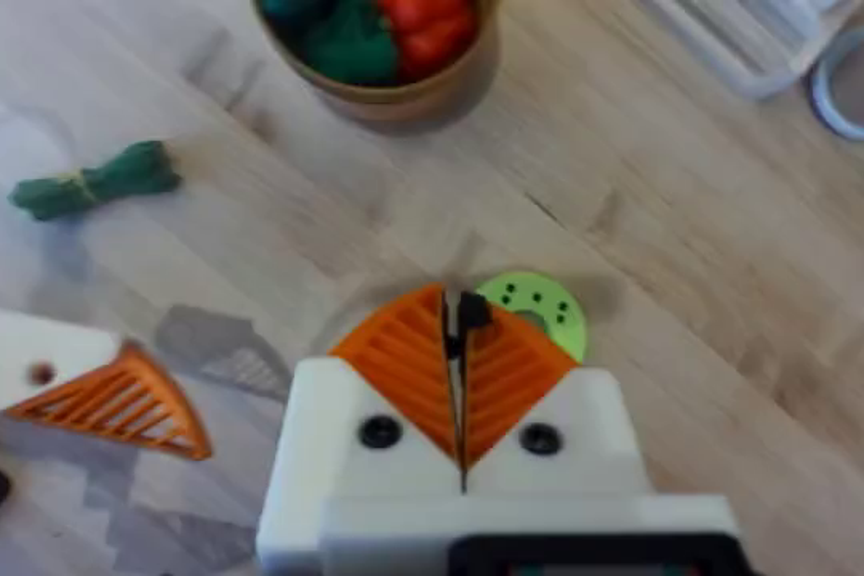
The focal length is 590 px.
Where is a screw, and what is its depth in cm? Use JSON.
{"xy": [380, 429], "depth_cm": 14.0}
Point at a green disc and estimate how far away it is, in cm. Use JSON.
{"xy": [525, 293], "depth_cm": 40.0}
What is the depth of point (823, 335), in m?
0.437
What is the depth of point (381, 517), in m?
0.112
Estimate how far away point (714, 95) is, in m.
0.431
